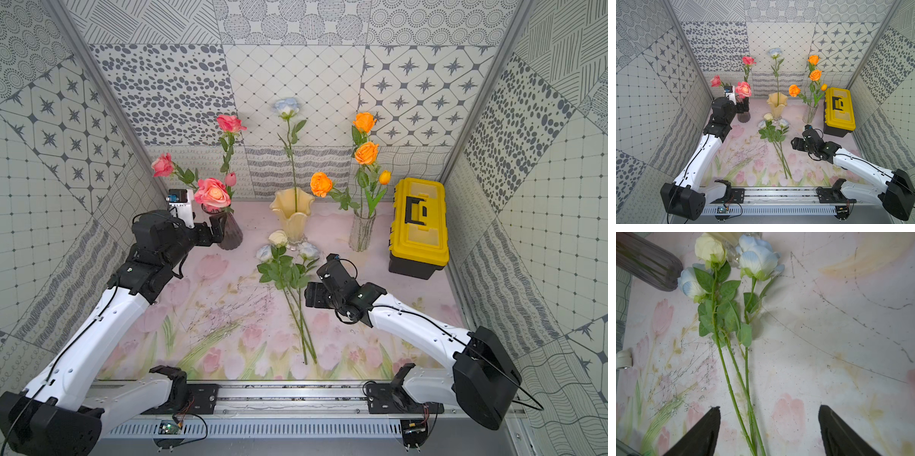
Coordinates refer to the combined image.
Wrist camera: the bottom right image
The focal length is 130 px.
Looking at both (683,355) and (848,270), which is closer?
(848,270)

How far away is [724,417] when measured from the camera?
0.259m

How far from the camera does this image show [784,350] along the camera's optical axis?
21.8 centimetres

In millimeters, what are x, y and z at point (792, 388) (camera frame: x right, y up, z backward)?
(45, -67, -206)

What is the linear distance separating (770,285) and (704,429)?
0.230 metres

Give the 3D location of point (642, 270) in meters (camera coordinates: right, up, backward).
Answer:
(-0.301, 0.168, -0.309)

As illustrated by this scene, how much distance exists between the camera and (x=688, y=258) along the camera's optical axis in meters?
0.370

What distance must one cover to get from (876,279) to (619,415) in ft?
2.568

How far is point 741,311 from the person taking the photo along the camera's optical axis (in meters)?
0.268

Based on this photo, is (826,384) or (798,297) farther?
(798,297)

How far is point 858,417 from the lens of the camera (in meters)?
0.165

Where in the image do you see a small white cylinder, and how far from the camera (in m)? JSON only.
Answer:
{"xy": [623, 360], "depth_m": 0.427}

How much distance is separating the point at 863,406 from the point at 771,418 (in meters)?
0.135

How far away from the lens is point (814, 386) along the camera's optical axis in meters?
0.192

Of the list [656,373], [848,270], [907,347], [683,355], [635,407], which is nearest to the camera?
[907,347]

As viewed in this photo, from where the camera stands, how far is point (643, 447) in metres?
0.368

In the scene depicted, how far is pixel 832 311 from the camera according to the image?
19.1cm

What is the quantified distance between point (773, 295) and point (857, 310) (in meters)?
0.140
